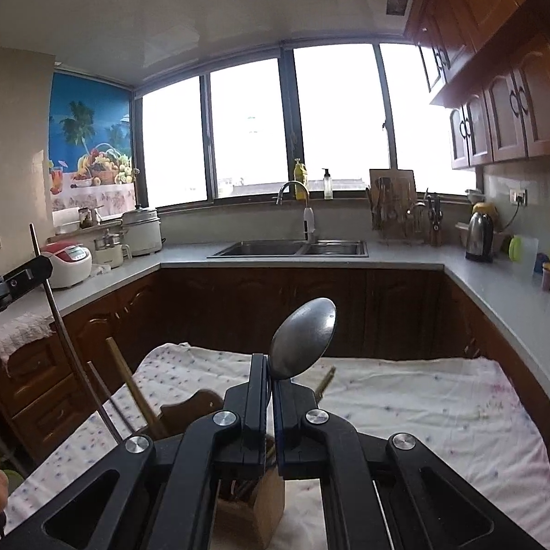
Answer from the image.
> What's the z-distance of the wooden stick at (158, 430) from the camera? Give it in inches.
10.1 inches from the camera.
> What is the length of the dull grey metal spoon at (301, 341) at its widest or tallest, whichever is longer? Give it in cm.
About 3.6 centimeters, I think.
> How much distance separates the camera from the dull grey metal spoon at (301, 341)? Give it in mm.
I'd estimate 103 millimeters.
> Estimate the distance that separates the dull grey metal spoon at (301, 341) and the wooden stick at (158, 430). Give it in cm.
approx 23.8 centimeters
